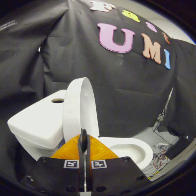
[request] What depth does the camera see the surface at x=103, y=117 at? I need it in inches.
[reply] 28.6 inches from the camera.
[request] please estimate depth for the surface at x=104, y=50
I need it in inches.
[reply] Depth: 21.5 inches.
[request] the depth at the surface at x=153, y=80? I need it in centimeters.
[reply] It's 72.1 centimeters away.
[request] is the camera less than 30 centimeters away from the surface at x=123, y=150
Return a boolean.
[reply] false
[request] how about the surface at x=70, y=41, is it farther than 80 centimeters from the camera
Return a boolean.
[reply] false
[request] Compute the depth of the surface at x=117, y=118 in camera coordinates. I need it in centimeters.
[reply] Close to 76.6 centimeters.
